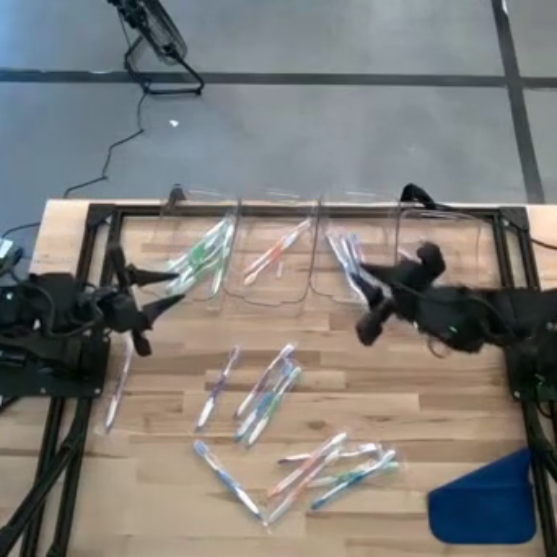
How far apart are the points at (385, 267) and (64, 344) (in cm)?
57.3
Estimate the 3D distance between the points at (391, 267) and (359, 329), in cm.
12.3
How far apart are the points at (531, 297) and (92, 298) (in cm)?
62.7
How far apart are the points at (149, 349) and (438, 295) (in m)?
0.452
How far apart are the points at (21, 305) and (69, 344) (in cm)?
18.1
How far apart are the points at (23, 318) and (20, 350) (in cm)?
19.8
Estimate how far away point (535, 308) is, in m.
0.696
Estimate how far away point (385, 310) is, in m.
0.774
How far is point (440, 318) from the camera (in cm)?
65.7
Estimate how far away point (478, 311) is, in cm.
66.6
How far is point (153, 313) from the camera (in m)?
0.822
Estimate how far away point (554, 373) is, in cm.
90.9
